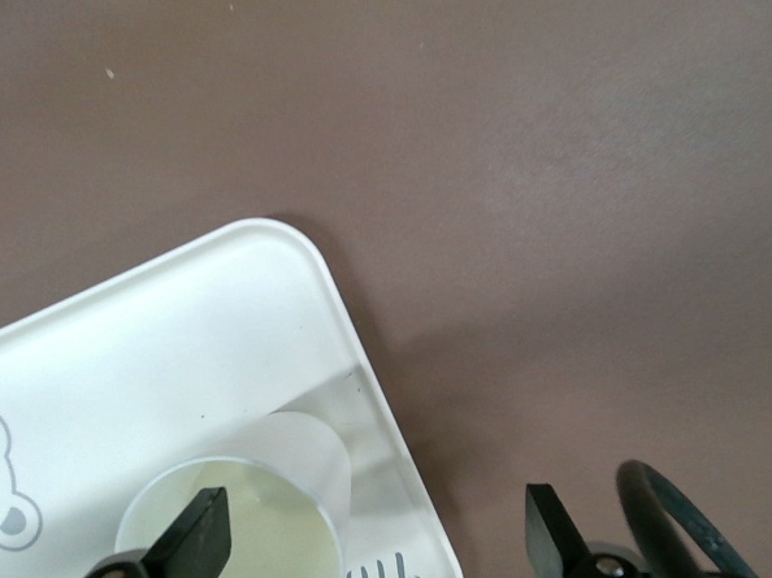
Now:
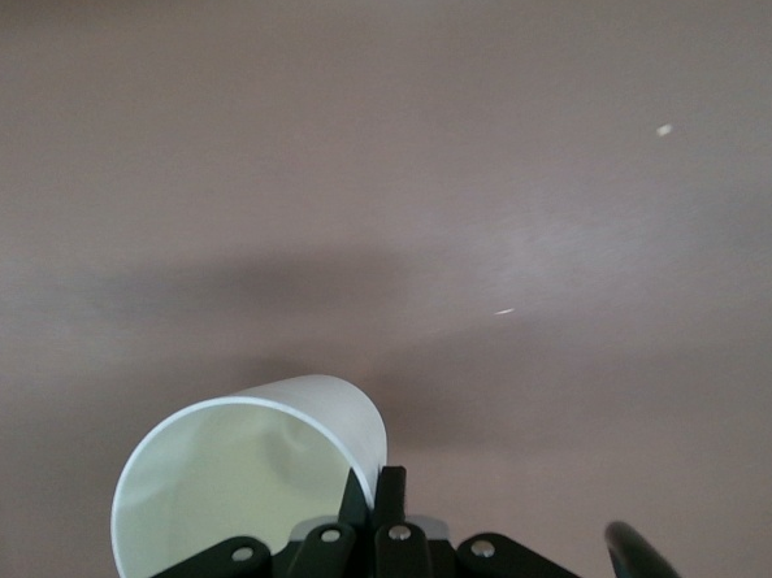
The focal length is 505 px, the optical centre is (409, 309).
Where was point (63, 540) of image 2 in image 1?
[497, 298]
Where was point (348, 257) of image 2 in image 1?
out of view
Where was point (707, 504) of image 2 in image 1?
out of view
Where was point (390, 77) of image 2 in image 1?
out of view
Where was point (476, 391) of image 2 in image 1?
out of view
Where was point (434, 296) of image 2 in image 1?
out of view
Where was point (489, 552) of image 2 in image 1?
on the gripper
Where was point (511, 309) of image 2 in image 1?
out of view
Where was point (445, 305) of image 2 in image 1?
out of view
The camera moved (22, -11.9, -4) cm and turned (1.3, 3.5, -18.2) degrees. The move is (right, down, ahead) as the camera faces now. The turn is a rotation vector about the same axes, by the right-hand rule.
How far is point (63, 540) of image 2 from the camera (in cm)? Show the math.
In image 1: (497, 298)
Lens distortion: small
Corrected for the turn = (497, 298) rotated by (-1.3, -3.5, 18.2) degrees = (463, 332)
Disparity in x = 463 − 63 = 400 px
Pixels from centre = 463 − 409 = 54 px
Depth = (focal length × move right − pixels from centre × move ahead) / disparity = (505 × 22 − 54 × (-4)) / 400 = (11110 − (-216)) / 400 = 11326 / 400 = 28.3 cm
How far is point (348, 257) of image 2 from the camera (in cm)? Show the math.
In image 1: out of view, so can't triangulate
Estimated depth ≈ 26.8 cm
